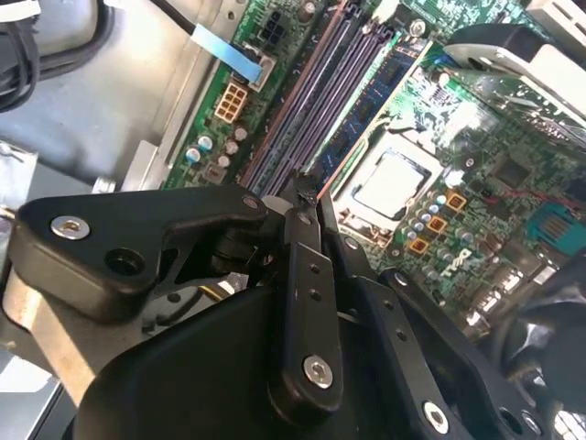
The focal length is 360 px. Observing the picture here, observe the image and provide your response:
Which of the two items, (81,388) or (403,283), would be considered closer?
(81,388)

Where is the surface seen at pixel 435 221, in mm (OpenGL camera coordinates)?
(93, -1, -235)

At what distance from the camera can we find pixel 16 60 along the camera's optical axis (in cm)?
19.0

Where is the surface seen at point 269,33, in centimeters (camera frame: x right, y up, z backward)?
(-1.1, 9.1, -17.7)

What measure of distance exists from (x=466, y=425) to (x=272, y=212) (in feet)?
0.261

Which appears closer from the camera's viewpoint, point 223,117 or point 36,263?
point 36,263

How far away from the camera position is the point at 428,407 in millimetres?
65

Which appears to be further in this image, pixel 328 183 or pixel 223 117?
pixel 223 117

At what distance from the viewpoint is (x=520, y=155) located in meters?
0.223

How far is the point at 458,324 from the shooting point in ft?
0.904

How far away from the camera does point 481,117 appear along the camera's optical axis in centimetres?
21.0

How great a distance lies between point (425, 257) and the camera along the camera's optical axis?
0.831ft

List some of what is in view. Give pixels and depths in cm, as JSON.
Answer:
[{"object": "bluish module", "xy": [366, 119], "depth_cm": 14.2}]

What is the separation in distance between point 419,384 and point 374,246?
17.9cm

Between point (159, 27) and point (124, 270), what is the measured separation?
0.169 meters

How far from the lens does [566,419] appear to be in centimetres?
17.5

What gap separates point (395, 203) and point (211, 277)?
15.2 centimetres

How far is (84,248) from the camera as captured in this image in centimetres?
6.6
